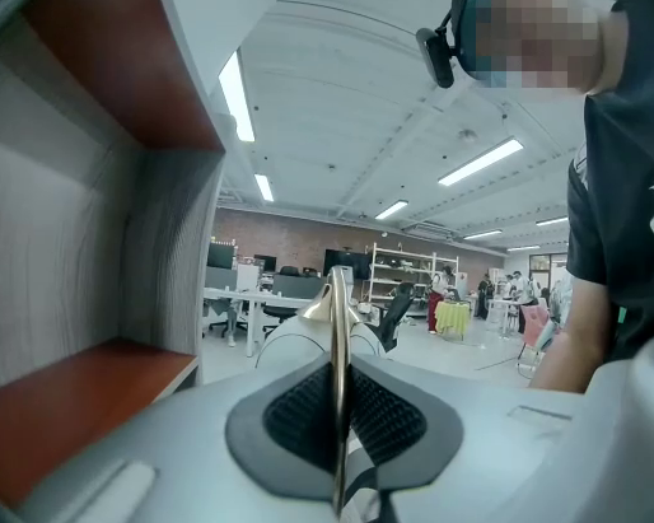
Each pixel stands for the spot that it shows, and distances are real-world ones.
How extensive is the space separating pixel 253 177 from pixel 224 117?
12.143 ft

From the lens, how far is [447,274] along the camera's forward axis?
4411 mm

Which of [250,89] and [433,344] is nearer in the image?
[250,89]

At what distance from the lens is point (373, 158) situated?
2.736m

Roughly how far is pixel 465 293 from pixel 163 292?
6.238 metres

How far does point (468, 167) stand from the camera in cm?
183.6

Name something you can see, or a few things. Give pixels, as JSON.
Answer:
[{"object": "globe", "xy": [297, 335]}]

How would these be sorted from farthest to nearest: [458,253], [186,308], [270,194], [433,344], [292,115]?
[458,253] → [270,194] → [433,344] → [292,115] → [186,308]

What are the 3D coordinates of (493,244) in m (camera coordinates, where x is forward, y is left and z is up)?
(4.560, -4.926, 0.491)

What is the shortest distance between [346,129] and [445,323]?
13.006 feet

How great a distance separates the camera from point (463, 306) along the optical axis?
131.13 inches

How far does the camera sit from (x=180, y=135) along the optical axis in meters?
0.174

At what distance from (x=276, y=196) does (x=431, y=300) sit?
4.602 meters

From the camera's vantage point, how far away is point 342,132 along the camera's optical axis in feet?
7.386

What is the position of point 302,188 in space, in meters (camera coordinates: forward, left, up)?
(4.242, 0.579, 1.667)

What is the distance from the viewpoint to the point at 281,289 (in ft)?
7.576

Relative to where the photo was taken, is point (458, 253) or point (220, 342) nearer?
point (220, 342)

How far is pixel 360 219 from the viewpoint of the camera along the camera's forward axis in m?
4.954
